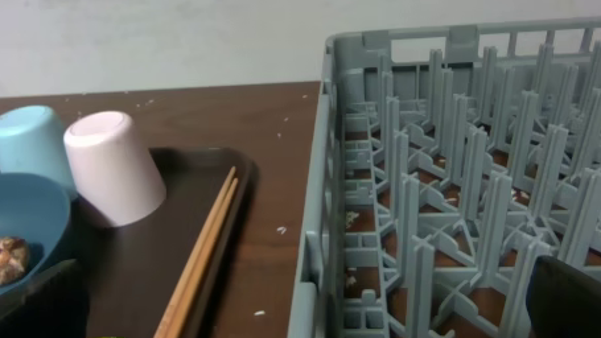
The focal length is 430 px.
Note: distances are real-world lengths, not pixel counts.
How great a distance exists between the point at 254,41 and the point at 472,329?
45.3cm

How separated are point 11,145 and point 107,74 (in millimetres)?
286

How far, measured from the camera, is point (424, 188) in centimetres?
35.0

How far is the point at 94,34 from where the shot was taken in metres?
0.601

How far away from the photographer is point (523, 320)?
0.297 ft

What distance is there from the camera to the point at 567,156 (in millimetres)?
376

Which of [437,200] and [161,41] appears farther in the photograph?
[161,41]

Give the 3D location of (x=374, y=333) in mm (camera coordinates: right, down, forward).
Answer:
(43, 94, 250)

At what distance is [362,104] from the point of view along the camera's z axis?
48.5 centimetres

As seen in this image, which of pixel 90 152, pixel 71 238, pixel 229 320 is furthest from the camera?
pixel 90 152

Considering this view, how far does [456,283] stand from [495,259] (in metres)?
0.030

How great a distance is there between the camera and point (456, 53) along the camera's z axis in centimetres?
43.9

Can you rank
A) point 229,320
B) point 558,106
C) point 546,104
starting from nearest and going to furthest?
point 229,320 → point 558,106 → point 546,104

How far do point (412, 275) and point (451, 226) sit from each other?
113 mm

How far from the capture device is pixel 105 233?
379 mm

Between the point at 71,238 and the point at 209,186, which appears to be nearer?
the point at 71,238

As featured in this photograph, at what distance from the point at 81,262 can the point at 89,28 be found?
1.269ft

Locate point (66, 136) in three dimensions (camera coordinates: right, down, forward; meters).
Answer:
(-0.193, -0.027, 0.356)

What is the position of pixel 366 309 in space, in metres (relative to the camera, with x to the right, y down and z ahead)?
(0.040, 0.084, 0.263)

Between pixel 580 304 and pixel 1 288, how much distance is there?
1.239 feet

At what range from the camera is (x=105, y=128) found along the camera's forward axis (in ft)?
1.176

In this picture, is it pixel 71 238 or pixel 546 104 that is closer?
pixel 71 238

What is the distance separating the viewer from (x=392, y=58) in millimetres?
481
